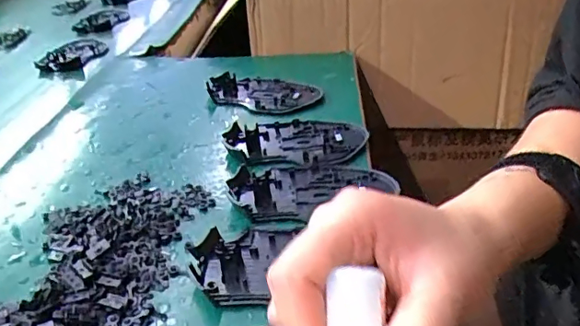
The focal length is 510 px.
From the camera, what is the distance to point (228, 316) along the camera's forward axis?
27.5 centimetres

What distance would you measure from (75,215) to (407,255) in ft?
0.799

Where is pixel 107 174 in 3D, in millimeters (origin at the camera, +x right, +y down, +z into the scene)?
(-144, 9, 403)

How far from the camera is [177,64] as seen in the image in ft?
1.999

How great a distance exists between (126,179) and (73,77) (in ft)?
1.011

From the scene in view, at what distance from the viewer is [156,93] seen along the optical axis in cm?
53.5

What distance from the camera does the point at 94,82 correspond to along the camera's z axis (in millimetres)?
560

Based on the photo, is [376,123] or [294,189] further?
[376,123]

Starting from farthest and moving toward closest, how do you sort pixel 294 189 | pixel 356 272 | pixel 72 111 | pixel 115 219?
pixel 72 111, pixel 294 189, pixel 115 219, pixel 356 272

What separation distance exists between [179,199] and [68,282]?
101mm

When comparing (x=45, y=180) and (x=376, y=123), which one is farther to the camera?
(x=376, y=123)

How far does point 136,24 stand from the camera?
1082 millimetres

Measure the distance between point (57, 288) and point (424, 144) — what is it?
1.748 ft

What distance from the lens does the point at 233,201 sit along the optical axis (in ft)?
1.161

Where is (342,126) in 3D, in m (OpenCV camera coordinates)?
(0.047, -0.032, 0.451)

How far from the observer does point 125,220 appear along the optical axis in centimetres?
33.3

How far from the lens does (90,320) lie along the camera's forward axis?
10.51 inches

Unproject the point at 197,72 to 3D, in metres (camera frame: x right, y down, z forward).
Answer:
(-0.105, -0.103, 0.583)

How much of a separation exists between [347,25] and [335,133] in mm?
248

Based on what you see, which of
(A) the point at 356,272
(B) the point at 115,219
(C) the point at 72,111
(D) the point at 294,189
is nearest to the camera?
(A) the point at 356,272

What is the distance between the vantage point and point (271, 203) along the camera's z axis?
357mm

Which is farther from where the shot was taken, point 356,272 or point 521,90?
point 521,90

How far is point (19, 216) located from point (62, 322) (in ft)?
0.420
